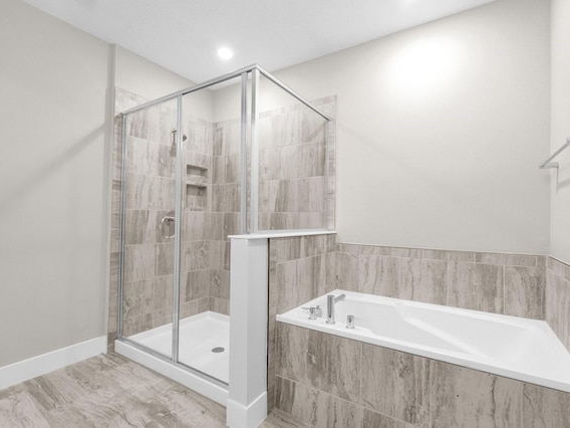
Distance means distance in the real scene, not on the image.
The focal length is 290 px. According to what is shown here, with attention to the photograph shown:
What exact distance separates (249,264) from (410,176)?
143cm

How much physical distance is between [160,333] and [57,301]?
78 cm

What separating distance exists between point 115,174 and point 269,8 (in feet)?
6.03

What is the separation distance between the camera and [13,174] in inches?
82.1

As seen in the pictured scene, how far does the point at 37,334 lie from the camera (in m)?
2.20

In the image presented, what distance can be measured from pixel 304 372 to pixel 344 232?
1.21 meters

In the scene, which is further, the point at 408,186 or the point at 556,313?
the point at 408,186

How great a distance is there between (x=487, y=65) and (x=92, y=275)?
11.2ft

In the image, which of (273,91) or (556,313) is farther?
(273,91)

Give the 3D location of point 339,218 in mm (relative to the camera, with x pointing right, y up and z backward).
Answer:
(489, -40, -2561)

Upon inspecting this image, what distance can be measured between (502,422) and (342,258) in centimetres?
149

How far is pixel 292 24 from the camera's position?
2256 mm

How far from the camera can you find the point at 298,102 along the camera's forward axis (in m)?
2.40

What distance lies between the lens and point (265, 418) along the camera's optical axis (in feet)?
5.59

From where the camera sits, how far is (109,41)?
259 cm

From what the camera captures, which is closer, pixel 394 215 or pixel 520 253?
pixel 520 253

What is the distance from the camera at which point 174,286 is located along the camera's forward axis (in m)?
2.38

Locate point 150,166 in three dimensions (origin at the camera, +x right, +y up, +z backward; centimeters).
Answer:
(-115, 41, -256)

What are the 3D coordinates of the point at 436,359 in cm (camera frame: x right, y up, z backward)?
(68, -65, -128)

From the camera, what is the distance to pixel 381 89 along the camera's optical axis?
2.36 m

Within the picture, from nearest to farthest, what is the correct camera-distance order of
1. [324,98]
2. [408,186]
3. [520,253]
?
[520,253] → [408,186] → [324,98]

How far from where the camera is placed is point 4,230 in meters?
2.04

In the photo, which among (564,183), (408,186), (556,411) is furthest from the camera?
(408,186)
